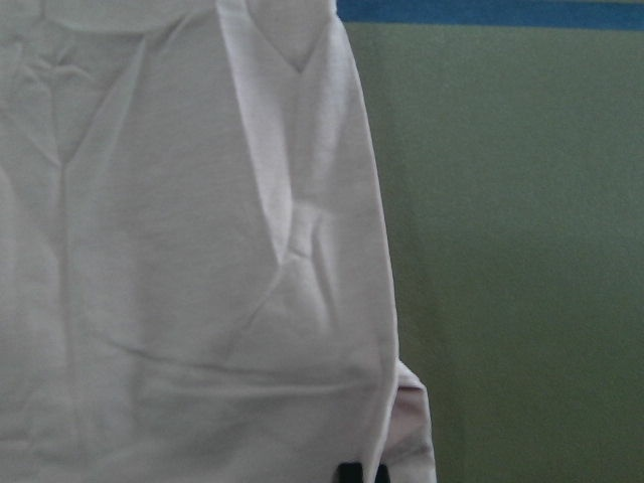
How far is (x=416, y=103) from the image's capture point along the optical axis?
0.163m

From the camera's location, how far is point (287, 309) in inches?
6.02

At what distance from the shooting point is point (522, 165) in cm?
16.1

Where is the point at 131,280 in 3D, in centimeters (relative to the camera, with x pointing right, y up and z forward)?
(-6.6, -1.4, 15.9)

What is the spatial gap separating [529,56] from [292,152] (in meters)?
0.090

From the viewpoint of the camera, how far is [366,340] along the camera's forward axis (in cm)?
15.1

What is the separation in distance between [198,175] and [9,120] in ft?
0.234

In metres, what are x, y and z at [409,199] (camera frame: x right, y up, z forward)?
(0.030, 0.014, 0.161)

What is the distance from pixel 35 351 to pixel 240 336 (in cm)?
7.2

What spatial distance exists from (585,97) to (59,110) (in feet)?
0.604

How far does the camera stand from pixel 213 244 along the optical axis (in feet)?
0.518

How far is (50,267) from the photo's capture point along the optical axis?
16.2 cm

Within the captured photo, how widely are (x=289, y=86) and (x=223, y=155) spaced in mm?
33

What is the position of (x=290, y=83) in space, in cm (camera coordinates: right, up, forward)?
(-1.2, 5.5, 16.2)

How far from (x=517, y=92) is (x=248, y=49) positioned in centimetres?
9.5

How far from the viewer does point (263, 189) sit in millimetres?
158

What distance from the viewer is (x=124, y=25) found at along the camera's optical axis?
16.4 centimetres

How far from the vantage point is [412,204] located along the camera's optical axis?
6.33 inches
